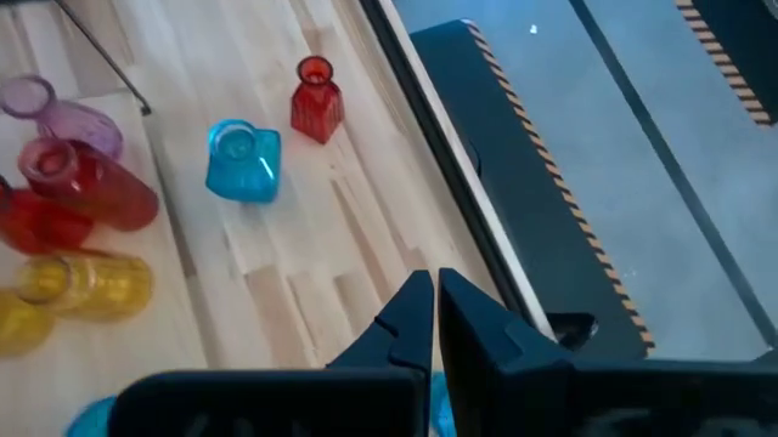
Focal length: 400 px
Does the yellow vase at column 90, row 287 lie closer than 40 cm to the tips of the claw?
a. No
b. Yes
b. Yes
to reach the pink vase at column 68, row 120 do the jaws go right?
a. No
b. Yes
a. No
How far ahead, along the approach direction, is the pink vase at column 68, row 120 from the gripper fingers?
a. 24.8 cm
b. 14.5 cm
a. 24.8 cm
